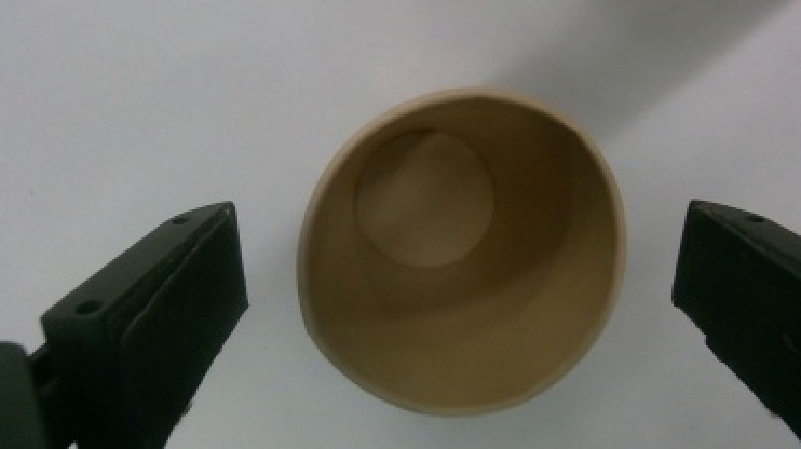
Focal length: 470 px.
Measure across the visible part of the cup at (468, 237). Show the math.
True span ~ 7.3 cm
Edges: (388, 397), (536, 102)
Span in the image = sqrt((536 - 388)**2 + (397 - 102)**2) = 330 px
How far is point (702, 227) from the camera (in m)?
0.09
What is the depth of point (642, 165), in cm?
18.7
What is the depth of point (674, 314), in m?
0.20
